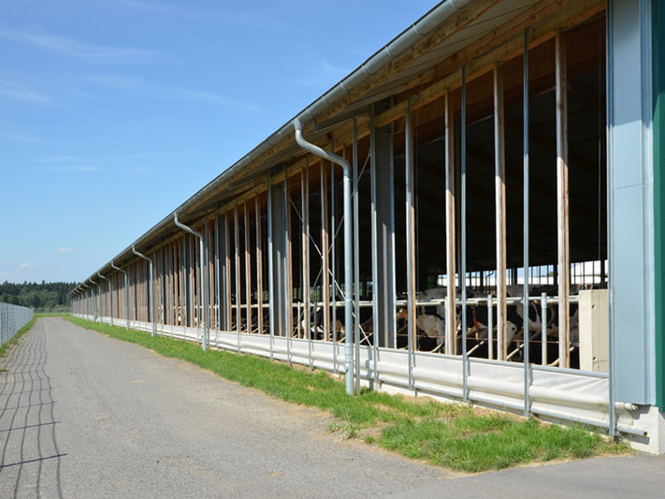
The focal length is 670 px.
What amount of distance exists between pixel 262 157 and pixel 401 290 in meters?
18.5

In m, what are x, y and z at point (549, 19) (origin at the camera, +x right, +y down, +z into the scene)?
(2.32, -2.46, 7.22)

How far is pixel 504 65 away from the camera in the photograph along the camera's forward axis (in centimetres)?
867

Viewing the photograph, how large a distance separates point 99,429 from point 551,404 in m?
5.36

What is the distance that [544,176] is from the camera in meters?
17.6

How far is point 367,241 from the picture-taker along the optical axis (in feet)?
93.8

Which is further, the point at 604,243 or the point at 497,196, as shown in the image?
the point at 604,243

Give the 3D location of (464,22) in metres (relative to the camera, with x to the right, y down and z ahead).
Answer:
(1.39, -2.39, 7.10)

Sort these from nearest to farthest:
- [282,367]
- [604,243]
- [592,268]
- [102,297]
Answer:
[282,367]
[604,243]
[592,268]
[102,297]

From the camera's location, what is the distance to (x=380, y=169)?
35.7 feet

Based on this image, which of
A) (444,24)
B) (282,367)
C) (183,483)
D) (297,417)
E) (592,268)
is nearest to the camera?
(183,483)

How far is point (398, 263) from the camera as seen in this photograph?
26037mm

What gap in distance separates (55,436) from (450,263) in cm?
531

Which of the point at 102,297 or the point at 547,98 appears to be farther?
the point at 102,297

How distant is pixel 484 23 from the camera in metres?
7.51

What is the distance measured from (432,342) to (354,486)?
27.4 feet

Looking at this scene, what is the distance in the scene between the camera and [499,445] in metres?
6.27

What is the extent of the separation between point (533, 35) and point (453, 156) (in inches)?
77.2

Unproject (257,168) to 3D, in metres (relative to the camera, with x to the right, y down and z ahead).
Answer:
(-1.64, -1.76, 14.68)

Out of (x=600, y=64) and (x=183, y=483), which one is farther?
(x=600, y=64)

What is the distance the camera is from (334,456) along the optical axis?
21.8 ft

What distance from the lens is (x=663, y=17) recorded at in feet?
20.2

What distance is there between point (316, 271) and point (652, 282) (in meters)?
26.8
